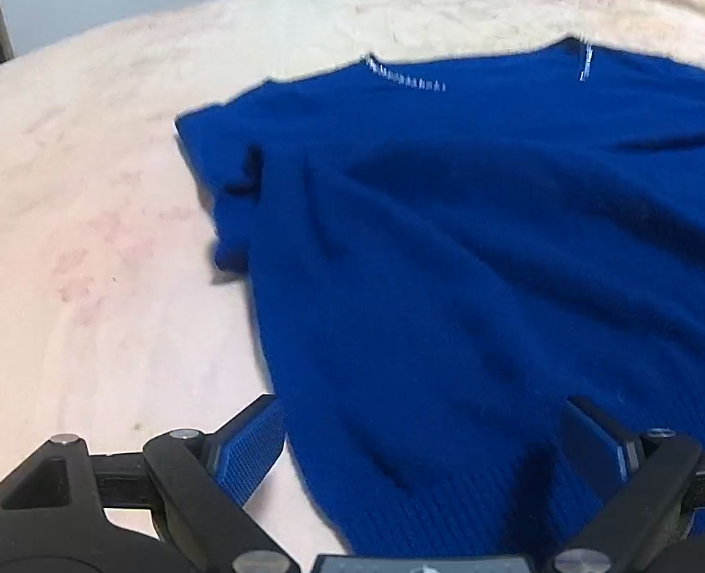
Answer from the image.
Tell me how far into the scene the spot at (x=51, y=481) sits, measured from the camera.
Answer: Seen from the camera, the spot at (x=51, y=481) lies at a depth of 8.8 centimeters.
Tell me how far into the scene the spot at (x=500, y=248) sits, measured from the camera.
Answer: Seen from the camera, the spot at (x=500, y=248) lies at a depth of 23.3 centimeters.
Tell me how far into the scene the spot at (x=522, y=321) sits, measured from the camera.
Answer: Seen from the camera, the spot at (x=522, y=321) lies at a depth of 20.8 centimeters.
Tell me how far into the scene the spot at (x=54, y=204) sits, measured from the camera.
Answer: Seen from the camera, the spot at (x=54, y=204) lies at a depth of 32.9 centimeters.
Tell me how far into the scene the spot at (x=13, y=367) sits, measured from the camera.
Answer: Seen from the camera, the spot at (x=13, y=367) lies at a depth of 22.9 centimeters.
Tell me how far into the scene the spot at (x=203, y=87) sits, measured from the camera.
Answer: Seen from the camera, the spot at (x=203, y=87) lies at a depth of 43.7 centimeters.
